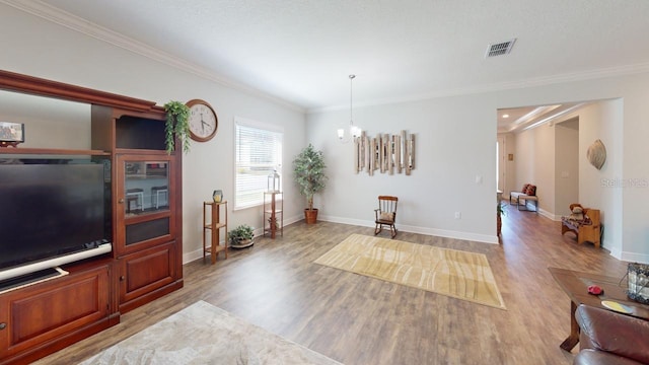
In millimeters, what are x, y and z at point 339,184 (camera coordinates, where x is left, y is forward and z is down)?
(-372, 6012, 38)

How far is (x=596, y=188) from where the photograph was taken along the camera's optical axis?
14.9 feet

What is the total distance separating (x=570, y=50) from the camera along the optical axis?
120 inches

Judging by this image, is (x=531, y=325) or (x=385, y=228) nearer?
(x=531, y=325)

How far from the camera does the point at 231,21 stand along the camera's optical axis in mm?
2459

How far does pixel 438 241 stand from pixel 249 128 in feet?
14.0

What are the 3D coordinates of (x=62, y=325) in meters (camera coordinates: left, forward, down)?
(2.07, 1.88, 1.13)

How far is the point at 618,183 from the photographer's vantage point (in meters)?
3.80

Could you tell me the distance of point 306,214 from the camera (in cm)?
590

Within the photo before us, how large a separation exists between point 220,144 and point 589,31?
4.98 metres

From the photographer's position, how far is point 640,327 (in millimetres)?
1212

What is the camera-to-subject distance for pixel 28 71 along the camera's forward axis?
7.21 feet

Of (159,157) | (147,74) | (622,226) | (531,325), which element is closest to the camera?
(531,325)

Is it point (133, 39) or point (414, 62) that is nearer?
point (133, 39)

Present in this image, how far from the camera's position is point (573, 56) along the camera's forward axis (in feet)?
10.5

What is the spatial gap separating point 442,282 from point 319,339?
1790 millimetres

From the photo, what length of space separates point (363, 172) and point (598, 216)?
4316mm

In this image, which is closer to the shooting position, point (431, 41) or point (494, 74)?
point (431, 41)

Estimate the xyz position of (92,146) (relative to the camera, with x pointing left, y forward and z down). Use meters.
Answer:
(2.43, 2.50, -0.38)

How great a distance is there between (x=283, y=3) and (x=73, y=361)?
333 centimetres

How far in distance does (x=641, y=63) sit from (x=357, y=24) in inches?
172

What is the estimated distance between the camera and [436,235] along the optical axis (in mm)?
4941

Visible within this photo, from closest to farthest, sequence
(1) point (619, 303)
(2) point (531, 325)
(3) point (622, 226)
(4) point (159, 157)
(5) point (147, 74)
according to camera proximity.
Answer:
(1) point (619, 303) < (2) point (531, 325) < (4) point (159, 157) < (5) point (147, 74) < (3) point (622, 226)
